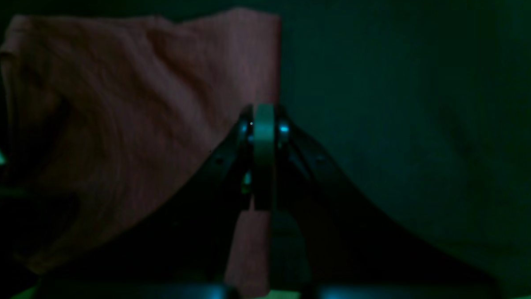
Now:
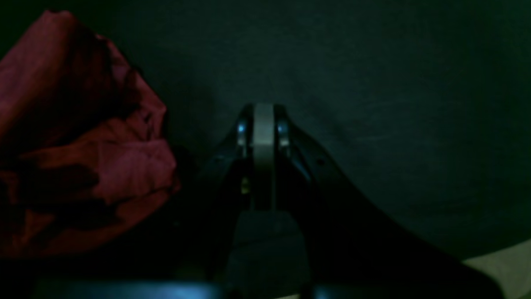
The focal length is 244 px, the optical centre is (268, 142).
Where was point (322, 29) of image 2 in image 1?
[479, 40]
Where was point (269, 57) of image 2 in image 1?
[415, 53]
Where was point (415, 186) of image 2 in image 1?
[517, 225]
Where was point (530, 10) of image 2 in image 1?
out of view
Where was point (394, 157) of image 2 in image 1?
[507, 190]
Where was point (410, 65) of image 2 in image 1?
out of view
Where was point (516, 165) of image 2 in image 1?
out of view
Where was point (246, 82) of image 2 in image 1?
[384, 73]
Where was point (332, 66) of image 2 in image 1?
[476, 81]
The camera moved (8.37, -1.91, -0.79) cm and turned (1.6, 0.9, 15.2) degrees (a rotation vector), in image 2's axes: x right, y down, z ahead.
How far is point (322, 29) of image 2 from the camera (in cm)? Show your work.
Match in image 1: (479, 40)
Lens distortion: small
Corrected for the turn = (479, 40) rotated by (-1.6, -0.9, -15.2) degrees = (437, -1)
Shift in x = 437 − 322 = 115 px
Pixels from centre = 437 − 268 = 169 px
Depth = (focal length × move right − pixels from centre × move ahead) ÷ shift = (244 × 8.37 − 169 × (-0.79)) ÷ 115 = (2042.28 − (-133.51)) ÷ 115 = 2175.79 ÷ 115 = 18.9 cm
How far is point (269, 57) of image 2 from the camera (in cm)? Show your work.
Match in image 1: (415, 53)
Lens distortion: small
Corrected for the turn = (415, 53) rotated by (-1.6, -0.9, -15.2) degrees = (381, 27)
Shift in x = 381 − 269 = 112 px
Pixels from centre = 381 − 268 = 113 px
Depth = (focal length × move right − pixels from centre × move ahead) ÷ shift = (244 × 8.37 − 113 × (-0.79)) ÷ 112 = (2042.28 − (-89.27)) ÷ 112 = 2131.55 ÷ 112 = 19.0 cm
